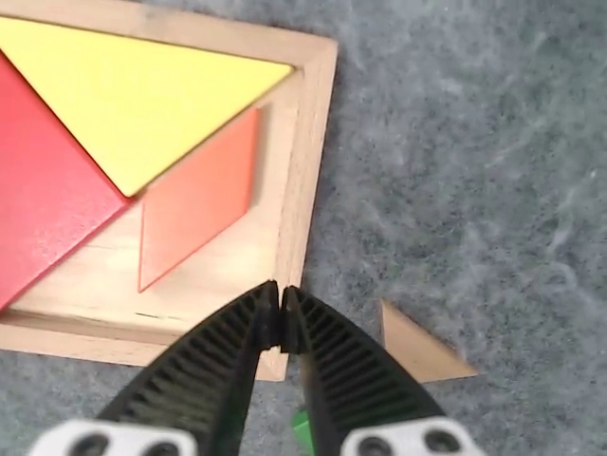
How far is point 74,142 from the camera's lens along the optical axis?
14.8cm

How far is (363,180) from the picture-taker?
15.8cm

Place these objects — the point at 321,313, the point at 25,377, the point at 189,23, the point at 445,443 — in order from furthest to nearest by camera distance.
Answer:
1. the point at 25,377
2. the point at 189,23
3. the point at 321,313
4. the point at 445,443

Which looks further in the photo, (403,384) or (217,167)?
(217,167)

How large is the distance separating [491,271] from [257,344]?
100 mm

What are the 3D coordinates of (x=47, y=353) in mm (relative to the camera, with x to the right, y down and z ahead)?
(-101, 48, 165)

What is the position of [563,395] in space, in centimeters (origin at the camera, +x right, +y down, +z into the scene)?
(10.5, 6.9, 17.8)

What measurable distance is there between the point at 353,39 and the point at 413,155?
45mm

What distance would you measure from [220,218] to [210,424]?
8.7cm

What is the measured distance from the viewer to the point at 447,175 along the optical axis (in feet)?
0.519

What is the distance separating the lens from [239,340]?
0.104 metres

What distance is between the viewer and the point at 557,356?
0.175 metres

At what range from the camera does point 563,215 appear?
0.163 metres

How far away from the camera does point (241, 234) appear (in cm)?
16.0

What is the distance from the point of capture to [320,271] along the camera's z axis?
164 mm

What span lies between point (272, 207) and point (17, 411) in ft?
0.436

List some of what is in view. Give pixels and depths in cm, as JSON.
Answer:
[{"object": "orange parallelogram", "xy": [200, 195], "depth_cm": 15.2}, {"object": "tan triangle", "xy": [417, 347], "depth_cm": 16.4}]

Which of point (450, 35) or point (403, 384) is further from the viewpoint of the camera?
point (450, 35)
